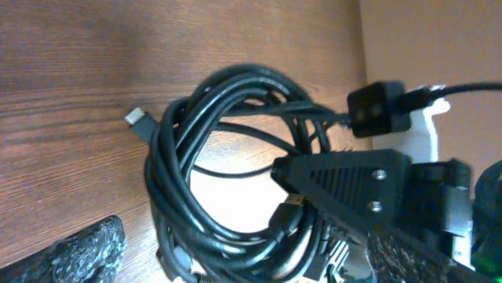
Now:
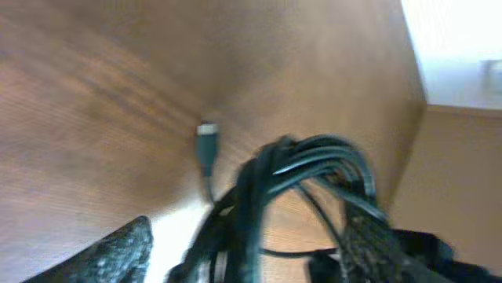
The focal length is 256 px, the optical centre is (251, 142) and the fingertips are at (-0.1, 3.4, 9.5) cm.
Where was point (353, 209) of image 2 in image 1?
[288, 114]
